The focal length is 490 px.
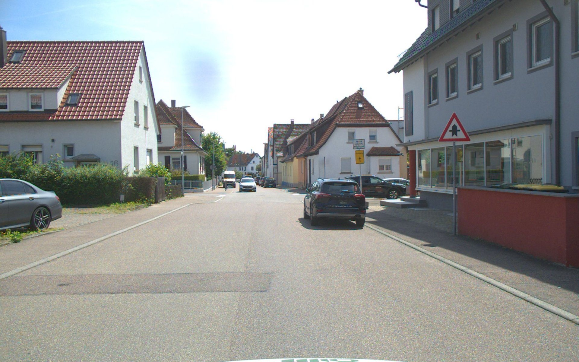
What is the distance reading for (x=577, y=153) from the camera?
40.2 feet

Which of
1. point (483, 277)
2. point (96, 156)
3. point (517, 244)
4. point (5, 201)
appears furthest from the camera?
point (96, 156)

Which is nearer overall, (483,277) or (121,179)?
(483,277)

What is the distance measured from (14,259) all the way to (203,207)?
15763 mm

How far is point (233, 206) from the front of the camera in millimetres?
26428

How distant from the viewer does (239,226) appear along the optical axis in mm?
15560

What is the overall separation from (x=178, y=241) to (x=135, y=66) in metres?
20.1

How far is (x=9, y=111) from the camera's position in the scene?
26.3 meters

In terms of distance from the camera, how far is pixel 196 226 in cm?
1577

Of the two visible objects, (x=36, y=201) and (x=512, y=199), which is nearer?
(x=512, y=199)

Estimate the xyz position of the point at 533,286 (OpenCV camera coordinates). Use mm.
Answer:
(3407, 1468, 6943)

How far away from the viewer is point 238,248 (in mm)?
10755

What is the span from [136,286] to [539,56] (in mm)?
12626

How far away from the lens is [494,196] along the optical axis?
1087 cm

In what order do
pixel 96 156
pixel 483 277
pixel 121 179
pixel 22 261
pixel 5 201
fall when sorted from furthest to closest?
1. pixel 96 156
2. pixel 121 179
3. pixel 5 201
4. pixel 22 261
5. pixel 483 277

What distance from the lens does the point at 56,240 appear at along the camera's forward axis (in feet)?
39.1

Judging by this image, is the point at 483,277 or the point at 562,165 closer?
the point at 483,277

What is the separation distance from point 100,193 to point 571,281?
858 inches

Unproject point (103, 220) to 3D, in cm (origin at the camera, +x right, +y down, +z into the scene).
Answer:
(-677, 145, 1731)

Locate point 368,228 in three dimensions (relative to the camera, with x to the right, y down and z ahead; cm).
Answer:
(237, 152, 1555)

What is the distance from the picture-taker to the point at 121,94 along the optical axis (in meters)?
27.6

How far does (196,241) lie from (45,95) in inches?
749

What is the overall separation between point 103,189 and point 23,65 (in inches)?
431
